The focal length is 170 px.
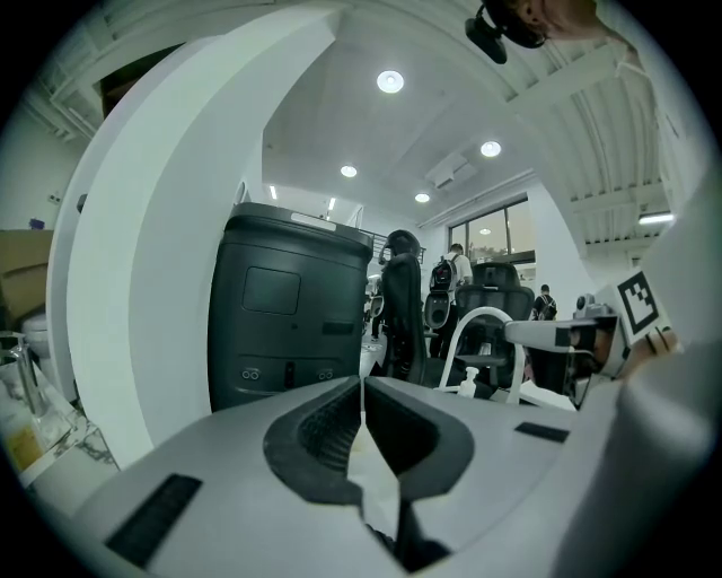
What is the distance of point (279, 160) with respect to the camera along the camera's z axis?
14.278 ft

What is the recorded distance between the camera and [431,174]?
478.1 cm

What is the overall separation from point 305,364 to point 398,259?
531 millimetres

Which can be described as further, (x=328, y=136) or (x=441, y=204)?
(x=441, y=204)

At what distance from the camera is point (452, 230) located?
22.783 ft

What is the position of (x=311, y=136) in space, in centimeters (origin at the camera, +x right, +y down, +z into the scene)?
(-138.8, -429.3, 366.9)

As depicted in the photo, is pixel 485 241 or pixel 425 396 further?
pixel 485 241

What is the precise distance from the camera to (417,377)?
63.1cm

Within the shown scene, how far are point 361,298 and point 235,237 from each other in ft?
1.509

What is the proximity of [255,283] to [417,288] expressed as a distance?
54.9 centimetres

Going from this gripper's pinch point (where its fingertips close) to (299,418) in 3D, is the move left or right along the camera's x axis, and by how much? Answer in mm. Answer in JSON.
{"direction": "left", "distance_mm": 33}

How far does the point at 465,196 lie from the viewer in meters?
5.250

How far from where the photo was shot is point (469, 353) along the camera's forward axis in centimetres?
104.0

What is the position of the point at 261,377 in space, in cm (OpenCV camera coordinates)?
(-29.8, 25.9, 42.9)

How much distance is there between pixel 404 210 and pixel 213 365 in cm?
755.5

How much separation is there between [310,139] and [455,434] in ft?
19.279

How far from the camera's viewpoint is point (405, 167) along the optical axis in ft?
15.465

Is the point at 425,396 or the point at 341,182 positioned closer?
the point at 425,396

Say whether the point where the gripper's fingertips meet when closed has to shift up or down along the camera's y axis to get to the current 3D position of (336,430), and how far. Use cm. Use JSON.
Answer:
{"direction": "down", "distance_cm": 2.2}

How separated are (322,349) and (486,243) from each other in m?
7.243

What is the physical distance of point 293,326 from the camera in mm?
480

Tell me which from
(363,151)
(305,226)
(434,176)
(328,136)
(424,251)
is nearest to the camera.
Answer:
(305,226)

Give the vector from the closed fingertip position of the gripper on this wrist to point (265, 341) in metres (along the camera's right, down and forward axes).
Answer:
(-0.284, 0.094, 0.331)

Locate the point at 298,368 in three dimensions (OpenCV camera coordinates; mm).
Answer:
(-197, 243, 482)

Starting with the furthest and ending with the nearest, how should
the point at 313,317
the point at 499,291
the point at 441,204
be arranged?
the point at 441,204, the point at 499,291, the point at 313,317

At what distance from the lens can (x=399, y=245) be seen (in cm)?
78.3

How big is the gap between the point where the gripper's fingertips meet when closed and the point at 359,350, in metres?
0.528
